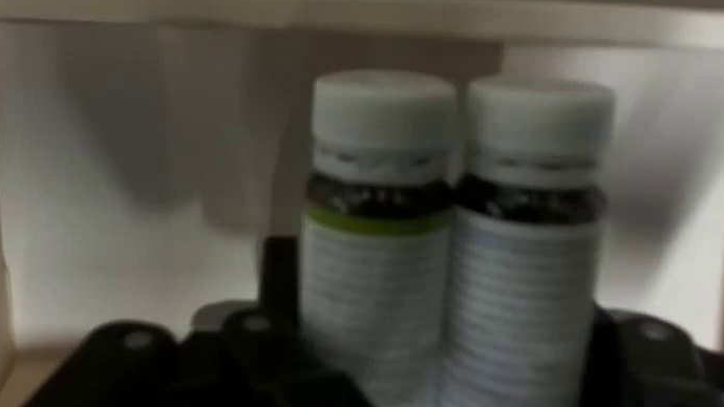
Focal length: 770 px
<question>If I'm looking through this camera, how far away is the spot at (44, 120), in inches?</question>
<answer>6.1 in</answer>
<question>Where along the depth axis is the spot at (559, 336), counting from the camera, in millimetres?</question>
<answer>130 mm</answer>
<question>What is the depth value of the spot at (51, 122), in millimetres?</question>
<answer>156 mm</answer>
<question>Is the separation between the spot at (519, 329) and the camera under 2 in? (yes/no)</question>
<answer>no</answer>
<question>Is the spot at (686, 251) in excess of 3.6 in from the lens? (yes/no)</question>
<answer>yes</answer>
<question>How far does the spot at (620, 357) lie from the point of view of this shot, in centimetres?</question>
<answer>12.4 cm</answer>
